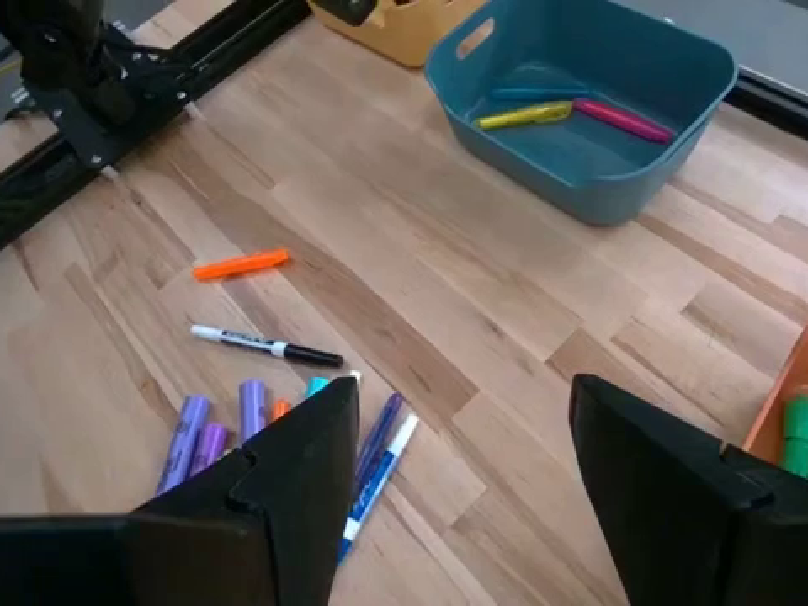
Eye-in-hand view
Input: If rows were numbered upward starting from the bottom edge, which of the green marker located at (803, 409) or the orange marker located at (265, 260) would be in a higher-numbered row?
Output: the orange marker
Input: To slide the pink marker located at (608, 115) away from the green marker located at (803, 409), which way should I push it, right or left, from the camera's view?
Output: left
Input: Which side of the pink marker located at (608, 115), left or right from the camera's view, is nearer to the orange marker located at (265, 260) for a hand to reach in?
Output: left
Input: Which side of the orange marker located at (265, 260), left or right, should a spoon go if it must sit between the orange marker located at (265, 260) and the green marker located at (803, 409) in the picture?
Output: right
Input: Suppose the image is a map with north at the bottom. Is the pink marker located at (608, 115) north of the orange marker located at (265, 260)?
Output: no
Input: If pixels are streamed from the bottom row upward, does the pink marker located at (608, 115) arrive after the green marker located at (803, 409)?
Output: yes
